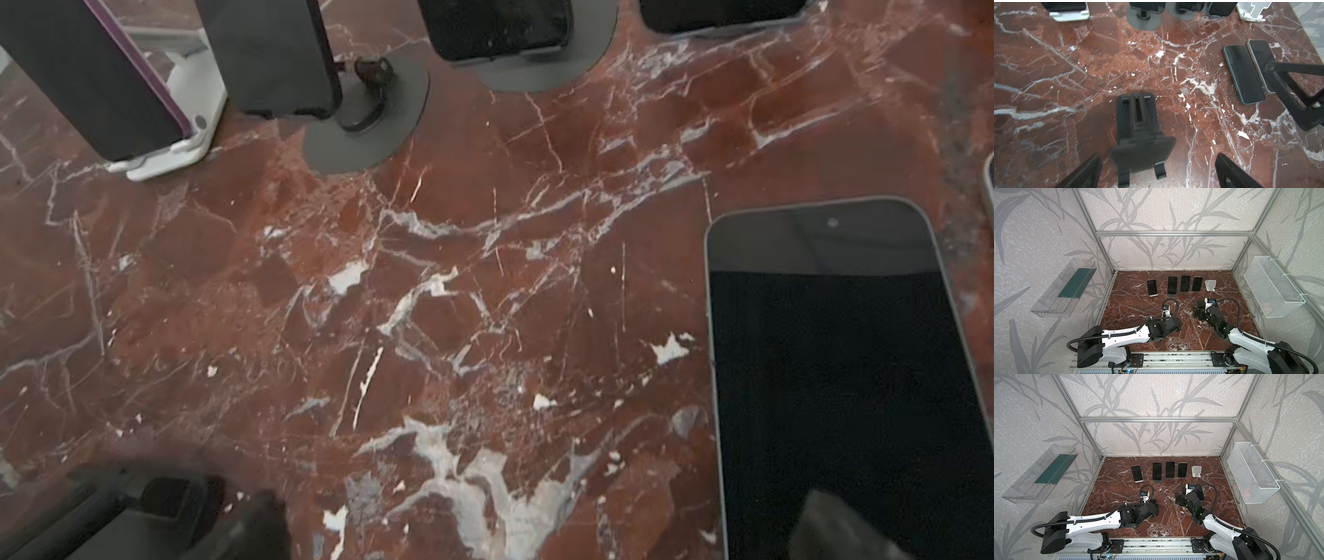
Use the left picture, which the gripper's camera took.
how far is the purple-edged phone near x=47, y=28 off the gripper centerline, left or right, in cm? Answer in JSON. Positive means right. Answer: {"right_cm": -27.2}
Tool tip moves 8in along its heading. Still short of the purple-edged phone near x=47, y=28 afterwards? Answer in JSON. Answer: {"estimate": true}
